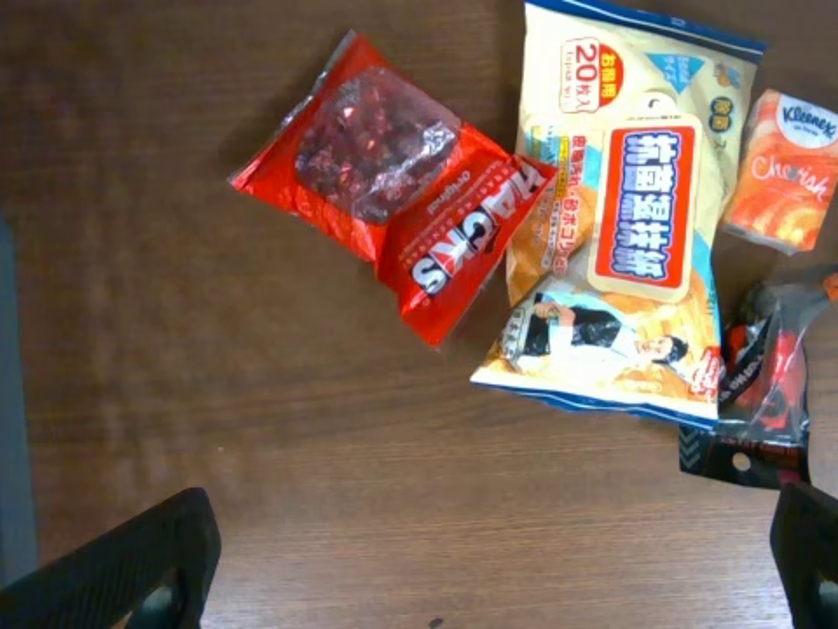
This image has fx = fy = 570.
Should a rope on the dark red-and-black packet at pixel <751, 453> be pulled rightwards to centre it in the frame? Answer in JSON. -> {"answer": "no"}
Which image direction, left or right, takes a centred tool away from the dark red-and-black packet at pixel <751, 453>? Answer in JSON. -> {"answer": "left"}
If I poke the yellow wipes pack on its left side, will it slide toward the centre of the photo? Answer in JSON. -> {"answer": "no"}
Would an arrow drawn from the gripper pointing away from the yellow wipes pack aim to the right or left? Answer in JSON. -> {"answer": "left"}
